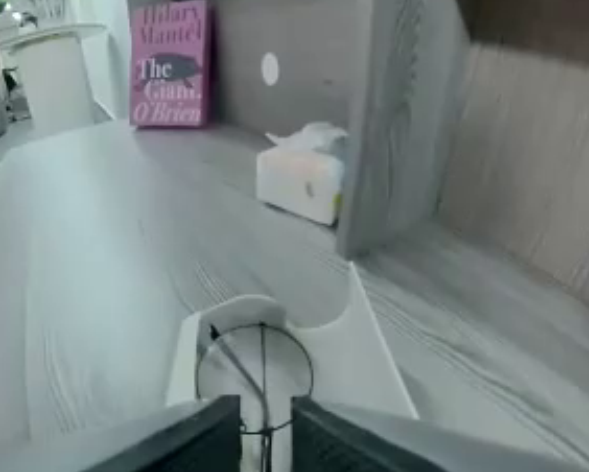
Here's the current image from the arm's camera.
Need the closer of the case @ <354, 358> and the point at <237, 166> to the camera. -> The case @ <354, 358>
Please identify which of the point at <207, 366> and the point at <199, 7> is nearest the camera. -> The point at <207, 366>
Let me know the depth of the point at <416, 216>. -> 29.0 cm
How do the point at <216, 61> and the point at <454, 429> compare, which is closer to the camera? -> The point at <454, 429>
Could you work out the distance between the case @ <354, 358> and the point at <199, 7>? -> 62.9 cm
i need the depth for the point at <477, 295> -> 21.6 cm
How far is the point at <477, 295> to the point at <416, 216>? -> 9.9 cm
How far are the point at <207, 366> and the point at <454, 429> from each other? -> 13.3 cm
